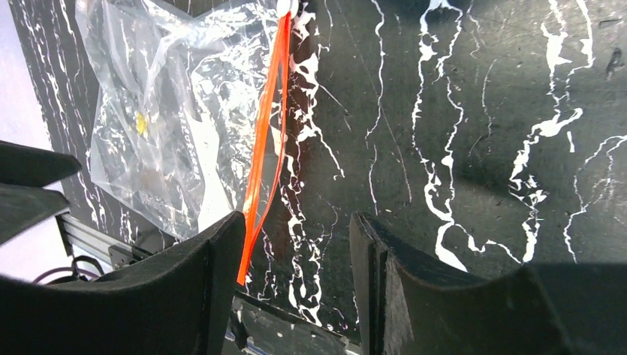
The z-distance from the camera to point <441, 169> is 8.4 inches.
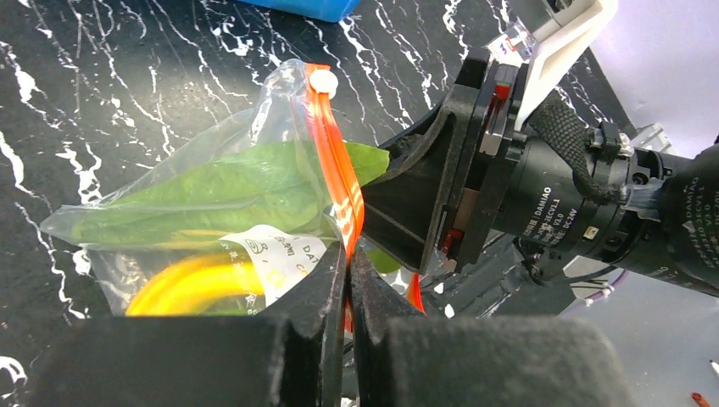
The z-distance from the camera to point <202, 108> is 14.3 inches.
